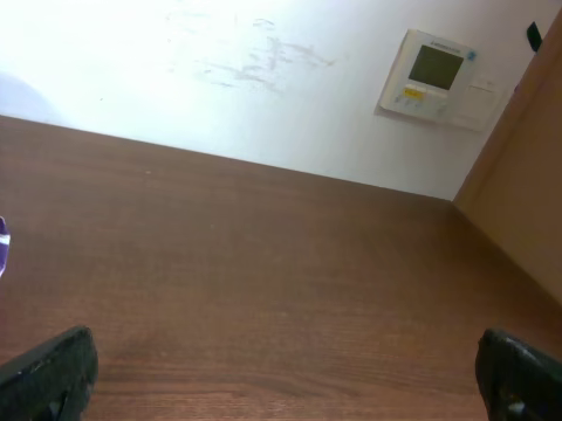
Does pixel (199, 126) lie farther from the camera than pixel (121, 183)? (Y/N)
Y
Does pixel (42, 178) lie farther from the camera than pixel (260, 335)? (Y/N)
Y
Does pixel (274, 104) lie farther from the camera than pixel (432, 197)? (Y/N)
N
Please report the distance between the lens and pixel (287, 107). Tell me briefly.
Somewhere near 61.0 cm.
